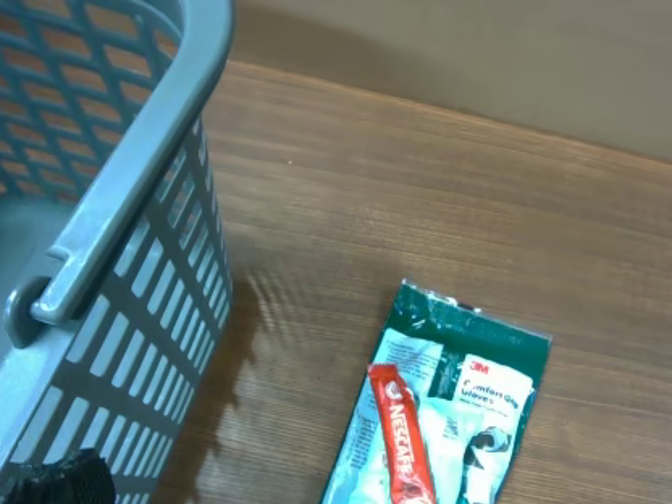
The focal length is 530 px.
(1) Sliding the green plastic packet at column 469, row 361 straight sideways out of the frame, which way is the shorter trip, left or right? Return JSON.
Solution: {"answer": "right"}
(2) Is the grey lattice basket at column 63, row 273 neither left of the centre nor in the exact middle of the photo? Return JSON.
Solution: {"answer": "no"}
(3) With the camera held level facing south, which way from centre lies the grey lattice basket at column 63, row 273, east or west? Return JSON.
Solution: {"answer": "east"}
